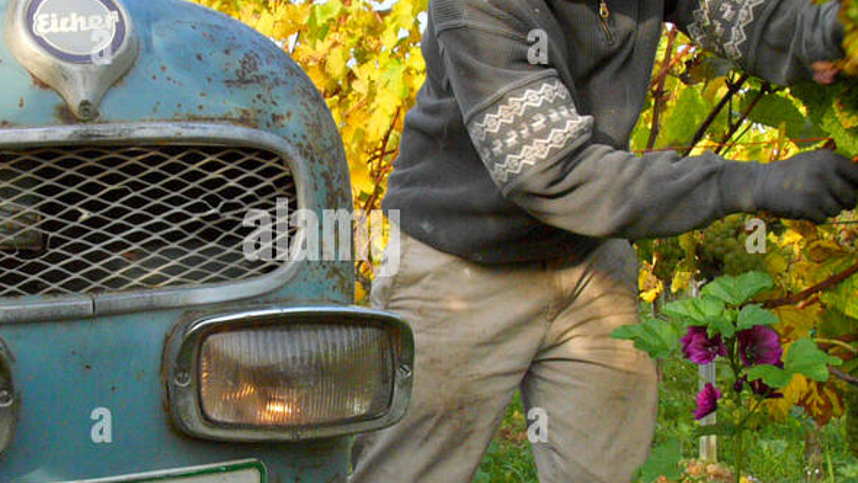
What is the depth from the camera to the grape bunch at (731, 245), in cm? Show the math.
Opposite edges: (697, 248), (764, 248)
Physical span parallel to the image plane ≈ 12.3 cm
Span in the image = 764 - 697 = 67 px
Focal length ≈ 1460 px
Depth = focal length × physical span / span in the image = 1460 × 12.3 / 67 = 268.0 cm
